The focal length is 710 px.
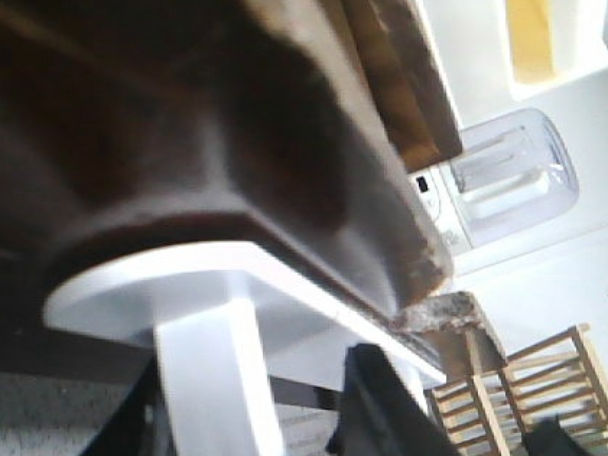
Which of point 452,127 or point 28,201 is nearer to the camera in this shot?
point 28,201

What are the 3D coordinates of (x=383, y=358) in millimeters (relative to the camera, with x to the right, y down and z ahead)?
(12, 20, 112)

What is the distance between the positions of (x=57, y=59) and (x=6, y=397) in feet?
0.867

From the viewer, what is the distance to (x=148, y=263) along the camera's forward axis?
8.6 centimetres

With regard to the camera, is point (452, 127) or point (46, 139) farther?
point (452, 127)

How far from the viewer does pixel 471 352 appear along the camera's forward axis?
287 millimetres

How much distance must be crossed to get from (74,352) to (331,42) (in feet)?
0.257

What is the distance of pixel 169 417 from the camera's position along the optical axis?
9.0 centimetres

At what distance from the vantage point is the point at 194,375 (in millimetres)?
96

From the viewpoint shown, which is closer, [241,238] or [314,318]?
[241,238]

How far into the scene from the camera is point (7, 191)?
0.075m

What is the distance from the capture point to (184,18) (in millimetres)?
62

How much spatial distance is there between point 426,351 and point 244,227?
0.502ft

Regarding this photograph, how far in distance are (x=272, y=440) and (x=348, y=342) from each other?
5.7 cm

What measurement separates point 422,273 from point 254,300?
56 mm

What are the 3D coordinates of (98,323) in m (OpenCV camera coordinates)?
(-0.028, 0.013, 0.096)

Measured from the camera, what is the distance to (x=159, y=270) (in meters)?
0.086

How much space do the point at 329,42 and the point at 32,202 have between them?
0.123 ft

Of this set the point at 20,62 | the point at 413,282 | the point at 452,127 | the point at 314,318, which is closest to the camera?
the point at 20,62

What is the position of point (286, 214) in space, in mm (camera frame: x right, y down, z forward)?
(-2, -2, 99)

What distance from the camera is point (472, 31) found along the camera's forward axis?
0.291 m

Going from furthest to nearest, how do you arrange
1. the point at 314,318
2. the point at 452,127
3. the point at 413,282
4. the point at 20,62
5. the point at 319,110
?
the point at 452,127 → the point at 413,282 → the point at 314,318 → the point at 319,110 → the point at 20,62

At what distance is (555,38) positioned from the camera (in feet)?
1.036
